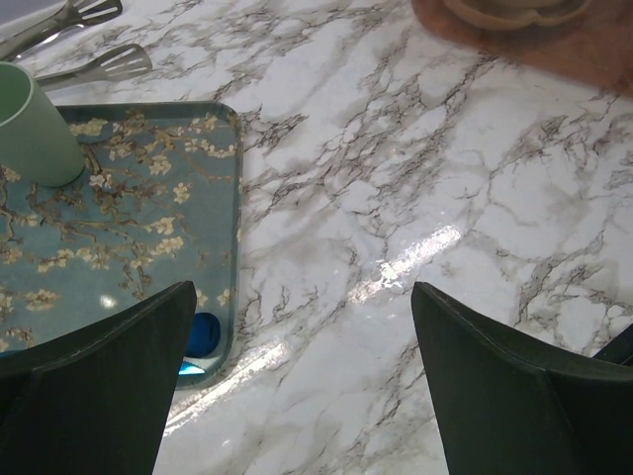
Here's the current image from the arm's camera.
The green cup at (x=41, y=148) left of the gripper? Return a boolean. -> true
If I'm looking through this camera, how far away is the green cup at (x=41, y=148) (centimetres)? -> 35.4
